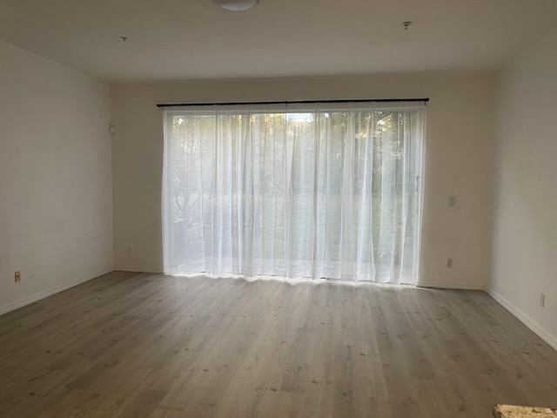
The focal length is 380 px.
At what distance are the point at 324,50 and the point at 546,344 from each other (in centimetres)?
321

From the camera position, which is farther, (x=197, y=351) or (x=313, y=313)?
(x=313, y=313)

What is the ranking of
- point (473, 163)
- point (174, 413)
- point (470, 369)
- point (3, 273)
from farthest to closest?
point (473, 163) > point (3, 273) > point (470, 369) > point (174, 413)

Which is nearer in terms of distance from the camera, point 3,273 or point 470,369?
point 470,369

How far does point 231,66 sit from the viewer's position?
4254 mm

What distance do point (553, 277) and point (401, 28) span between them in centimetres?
238

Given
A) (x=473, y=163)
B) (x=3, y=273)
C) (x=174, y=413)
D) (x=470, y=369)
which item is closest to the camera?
(x=174, y=413)

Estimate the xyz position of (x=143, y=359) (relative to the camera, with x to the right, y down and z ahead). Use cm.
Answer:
(-100, 111, 280)

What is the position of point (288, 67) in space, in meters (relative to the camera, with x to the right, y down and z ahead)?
(0.11, -1.59, 4.27)

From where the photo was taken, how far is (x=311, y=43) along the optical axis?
11.4ft

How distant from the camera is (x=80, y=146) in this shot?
467 centimetres

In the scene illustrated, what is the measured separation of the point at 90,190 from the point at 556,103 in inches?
199

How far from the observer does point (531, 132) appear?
354 cm

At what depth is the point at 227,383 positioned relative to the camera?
8.17ft

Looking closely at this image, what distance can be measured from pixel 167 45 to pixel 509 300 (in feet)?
13.9

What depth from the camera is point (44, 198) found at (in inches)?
163

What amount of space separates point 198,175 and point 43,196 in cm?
178

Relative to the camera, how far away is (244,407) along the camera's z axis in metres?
2.22

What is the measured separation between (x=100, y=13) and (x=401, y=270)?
13.4ft

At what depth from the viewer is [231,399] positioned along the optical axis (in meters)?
2.31

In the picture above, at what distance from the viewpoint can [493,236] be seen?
4398mm

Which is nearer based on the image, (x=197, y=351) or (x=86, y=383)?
(x=86, y=383)

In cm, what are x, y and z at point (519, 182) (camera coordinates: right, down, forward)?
(238, -26, 377)
